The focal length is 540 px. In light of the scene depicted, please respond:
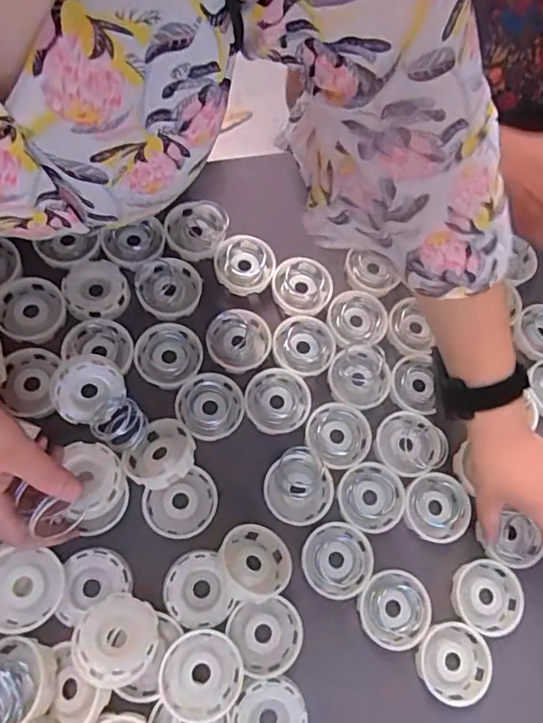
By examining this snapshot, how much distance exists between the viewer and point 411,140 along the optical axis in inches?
12.53

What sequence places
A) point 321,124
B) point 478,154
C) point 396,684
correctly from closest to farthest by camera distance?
point 478,154, point 321,124, point 396,684

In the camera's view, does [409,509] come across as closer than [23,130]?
No

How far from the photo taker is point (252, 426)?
0.499 m

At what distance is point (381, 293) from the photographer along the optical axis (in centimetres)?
57.4

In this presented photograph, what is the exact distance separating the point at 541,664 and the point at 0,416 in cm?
49.0

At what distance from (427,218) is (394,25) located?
12.8cm

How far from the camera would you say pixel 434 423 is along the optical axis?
52.0 cm

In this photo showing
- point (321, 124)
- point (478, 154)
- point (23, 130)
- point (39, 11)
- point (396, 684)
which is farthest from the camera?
point (396, 684)

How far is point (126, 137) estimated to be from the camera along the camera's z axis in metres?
0.289

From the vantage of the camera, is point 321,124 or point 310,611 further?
point 310,611

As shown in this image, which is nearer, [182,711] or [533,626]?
[182,711]

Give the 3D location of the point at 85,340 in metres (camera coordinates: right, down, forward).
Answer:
(-0.172, -0.020, 0.506)

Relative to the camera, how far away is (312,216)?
42.7 cm

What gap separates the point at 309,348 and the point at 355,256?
11.5cm

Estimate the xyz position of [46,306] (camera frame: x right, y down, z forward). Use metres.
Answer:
(-0.210, -0.051, 0.514)

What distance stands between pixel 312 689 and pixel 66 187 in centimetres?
42.0

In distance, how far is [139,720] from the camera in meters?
0.393

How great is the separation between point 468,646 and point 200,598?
0.236 metres

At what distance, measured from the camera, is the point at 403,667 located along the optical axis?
1.504ft

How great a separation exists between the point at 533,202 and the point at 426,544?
32.3 cm

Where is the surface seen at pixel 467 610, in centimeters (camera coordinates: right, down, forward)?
(17.1, 21.7, 46.4)

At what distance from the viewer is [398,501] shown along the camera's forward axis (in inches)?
19.26
